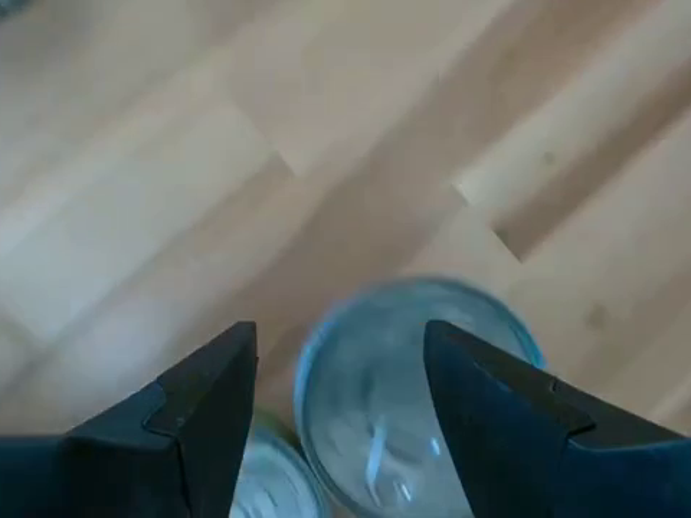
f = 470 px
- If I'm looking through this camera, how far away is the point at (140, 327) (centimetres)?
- ~17cm
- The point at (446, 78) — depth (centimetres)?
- ~20cm
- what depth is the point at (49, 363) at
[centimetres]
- ~17cm
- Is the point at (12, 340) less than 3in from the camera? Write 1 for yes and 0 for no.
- 0
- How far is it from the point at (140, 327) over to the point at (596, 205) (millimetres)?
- ~195mm
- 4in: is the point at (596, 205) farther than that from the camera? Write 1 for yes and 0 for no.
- 1
